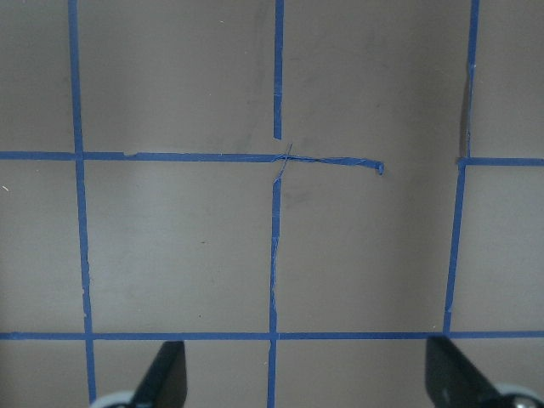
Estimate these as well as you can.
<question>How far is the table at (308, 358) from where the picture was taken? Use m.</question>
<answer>0.536 m</answer>
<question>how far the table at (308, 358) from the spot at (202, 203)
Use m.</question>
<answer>0.253 m</answer>
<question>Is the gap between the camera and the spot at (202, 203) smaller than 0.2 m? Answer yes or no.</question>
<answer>no</answer>
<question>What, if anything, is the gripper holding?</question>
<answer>Nothing.</answer>
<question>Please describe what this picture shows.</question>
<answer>The picture shows a flat greyish surface divided into a grid by blue lines, with two dark gripper fingers visible at the bottom edge and no objects between them.</answer>
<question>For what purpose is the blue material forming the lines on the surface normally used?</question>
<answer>It appears to be adhesive tape, which is normally used for marking or masking areas on a surface.</answer>
